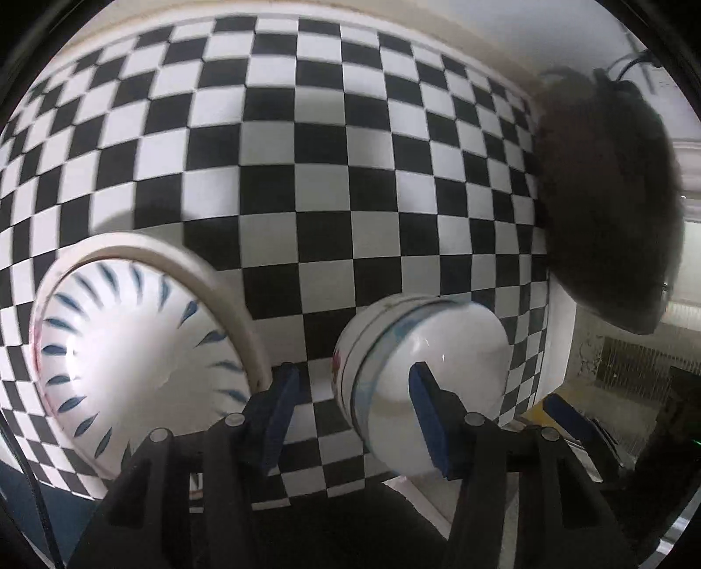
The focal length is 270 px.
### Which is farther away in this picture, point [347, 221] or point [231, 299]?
point [347, 221]

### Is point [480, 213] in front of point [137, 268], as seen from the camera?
no

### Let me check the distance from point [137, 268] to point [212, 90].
~156 mm

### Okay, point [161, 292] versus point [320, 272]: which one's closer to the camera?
point [161, 292]

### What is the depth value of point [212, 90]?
~150 mm

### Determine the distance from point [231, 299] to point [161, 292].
~51 mm

